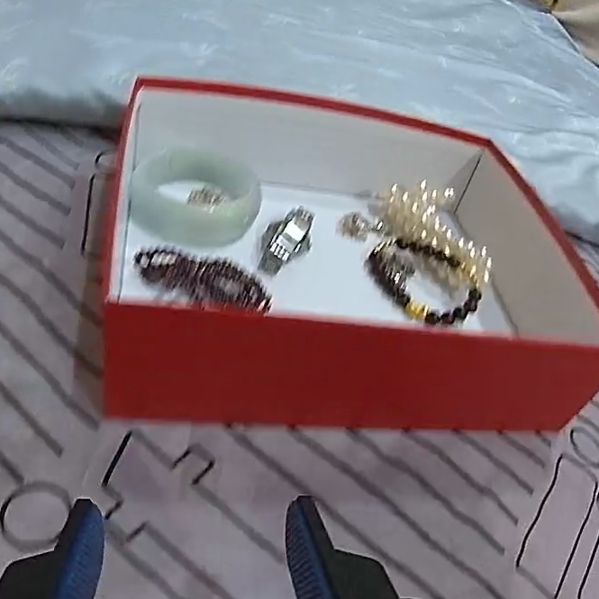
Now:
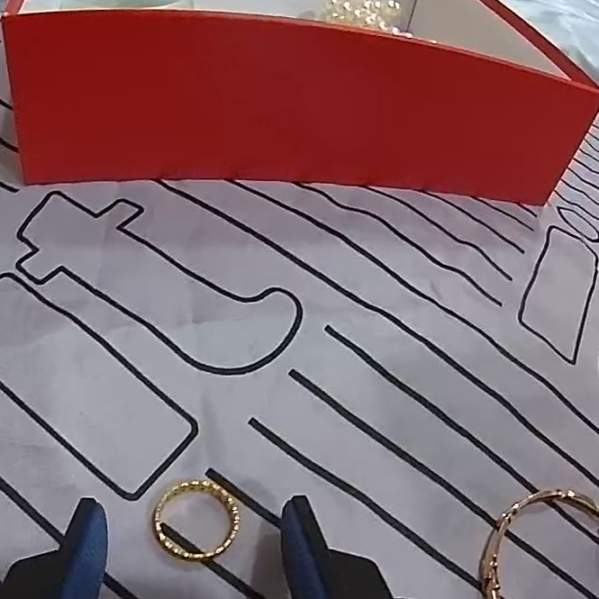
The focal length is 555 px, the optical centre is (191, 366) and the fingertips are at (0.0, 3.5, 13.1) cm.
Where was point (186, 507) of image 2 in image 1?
out of view
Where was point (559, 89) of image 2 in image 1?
[593, 355]
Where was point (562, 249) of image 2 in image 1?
[567, 481]
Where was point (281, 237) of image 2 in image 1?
[328, 495]
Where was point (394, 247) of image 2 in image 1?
[423, 503]
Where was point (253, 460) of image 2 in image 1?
out of view
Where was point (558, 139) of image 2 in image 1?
[582, 389]
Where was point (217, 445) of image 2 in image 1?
out of view
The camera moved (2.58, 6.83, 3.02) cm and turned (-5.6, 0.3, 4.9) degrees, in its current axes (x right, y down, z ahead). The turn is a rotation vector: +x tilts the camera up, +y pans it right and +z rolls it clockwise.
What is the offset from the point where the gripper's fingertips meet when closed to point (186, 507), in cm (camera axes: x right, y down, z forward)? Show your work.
Match in image 1: out of view, so can't triangulate
Depth ≈ 13.1 cm
Right of the camera = (x − centre x) × depth ÷ focal length = (186 − 191) × 13.1 ÷ 555 = -0.1 cm
Down from the camera = (y − centre y) × depth ÷ focal length = (507 − 366) × 13.1 ÷ 555 = 3.3 cm
From the fingertips = (right, down, depth) − fingertips = (-0.1, 3.3, 13.1) − (0.0, 3.5, 13.1) = (-0.1, -0.2, 0.0) cm
Would closing now pinch that exact spot? yes
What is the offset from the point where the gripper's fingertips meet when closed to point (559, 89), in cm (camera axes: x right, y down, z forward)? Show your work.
Match in image 1: (593, 355)
Lens distortion: too large to triangulate
Depth ≈ 15.7 cm
Right of the camera ≈ 14.0 cm
Down from the camera ≈ -10.5 cm
From the fingertips = (right, down, depth) − fingertips = (14.0, -10.5, 15.7) − (0.0, 3.5, 13.1) = (14.0, -14.0, 2.6) cm
Would closing now pinch that exact spot? no
